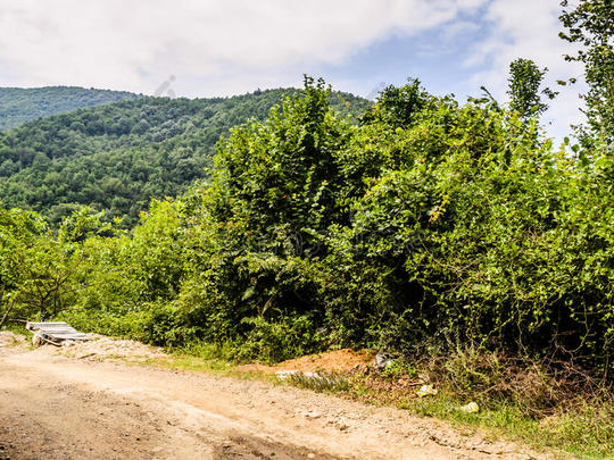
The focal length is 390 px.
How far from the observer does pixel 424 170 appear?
26.8 feet

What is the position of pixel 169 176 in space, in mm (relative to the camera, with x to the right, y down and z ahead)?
(-25840, -10080, 72659)

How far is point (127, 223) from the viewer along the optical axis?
57279 mm

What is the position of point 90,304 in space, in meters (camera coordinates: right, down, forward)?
(-10.15, 3.52, 18.03)

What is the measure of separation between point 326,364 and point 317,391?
5.24ft

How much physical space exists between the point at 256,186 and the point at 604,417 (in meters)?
9.30

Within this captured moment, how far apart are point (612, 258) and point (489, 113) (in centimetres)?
736

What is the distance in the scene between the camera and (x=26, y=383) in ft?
24.5

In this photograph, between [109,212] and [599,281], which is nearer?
[599,281]

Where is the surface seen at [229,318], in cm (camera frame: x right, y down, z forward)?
(-239, 272, 1185)

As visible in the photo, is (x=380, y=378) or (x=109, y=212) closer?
(x=380, y=378)

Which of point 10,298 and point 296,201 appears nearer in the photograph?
point 296,201

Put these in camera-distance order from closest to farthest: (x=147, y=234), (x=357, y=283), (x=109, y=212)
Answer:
(x=357, y=283)
(x=147, y=234)
(x=109, y=212)

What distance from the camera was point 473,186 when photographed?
7610 mm

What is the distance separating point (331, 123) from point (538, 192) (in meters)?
7.09

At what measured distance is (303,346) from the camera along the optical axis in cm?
1014

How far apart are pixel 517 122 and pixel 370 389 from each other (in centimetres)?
725

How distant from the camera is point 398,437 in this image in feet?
17.0

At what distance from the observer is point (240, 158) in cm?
1257

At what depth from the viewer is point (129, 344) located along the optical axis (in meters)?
11.8

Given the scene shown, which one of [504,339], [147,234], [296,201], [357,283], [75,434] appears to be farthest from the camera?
[147,234]

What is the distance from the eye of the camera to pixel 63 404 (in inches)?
235

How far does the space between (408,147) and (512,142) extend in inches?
126
